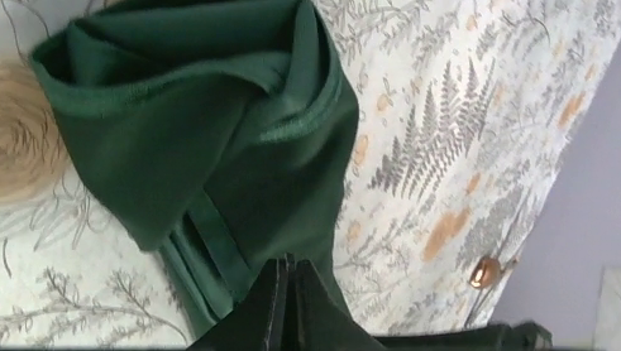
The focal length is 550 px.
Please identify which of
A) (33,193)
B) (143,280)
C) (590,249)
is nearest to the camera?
(33,193)

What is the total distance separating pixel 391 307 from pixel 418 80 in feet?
0.68

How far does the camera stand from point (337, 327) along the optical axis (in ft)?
0.30

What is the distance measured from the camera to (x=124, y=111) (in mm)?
124

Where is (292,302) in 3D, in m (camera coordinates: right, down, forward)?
(-0.004, 0.025, 0.106)

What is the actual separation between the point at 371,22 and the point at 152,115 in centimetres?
14.1

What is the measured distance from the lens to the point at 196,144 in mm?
136

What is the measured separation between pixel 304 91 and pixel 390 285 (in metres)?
0.30

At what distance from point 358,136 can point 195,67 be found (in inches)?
6.33

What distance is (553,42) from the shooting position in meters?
0.47

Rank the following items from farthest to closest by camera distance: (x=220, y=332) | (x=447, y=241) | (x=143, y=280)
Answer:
(x=447, y=241) → (x=143, y=280) → (x=220, y=332)

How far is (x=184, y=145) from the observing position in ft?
0.45

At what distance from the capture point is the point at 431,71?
12.21 inches

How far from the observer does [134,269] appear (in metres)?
0.19

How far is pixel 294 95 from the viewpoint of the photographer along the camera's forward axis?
0.13m

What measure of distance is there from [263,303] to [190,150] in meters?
0.05

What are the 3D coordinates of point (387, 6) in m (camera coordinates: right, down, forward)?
(0.035, -0.076, 0.248)

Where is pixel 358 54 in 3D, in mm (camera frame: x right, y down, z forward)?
(21, -54, 246)

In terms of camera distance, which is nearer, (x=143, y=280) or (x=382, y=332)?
(x=143, y=280)

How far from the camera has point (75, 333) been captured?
18.1 centimetres

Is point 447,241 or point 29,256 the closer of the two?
point 29,256

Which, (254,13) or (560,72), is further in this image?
(560,72)

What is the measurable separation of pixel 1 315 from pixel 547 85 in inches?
19.18
